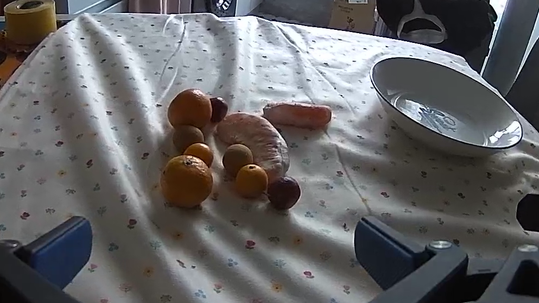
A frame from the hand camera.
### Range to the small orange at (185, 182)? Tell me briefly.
The small orange at (185, 182) has a depth from the camera of 29.6 cm.

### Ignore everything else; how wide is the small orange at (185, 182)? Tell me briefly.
From the image, the width of the small orange at (185, 182) is estimated at 3.9 cm.

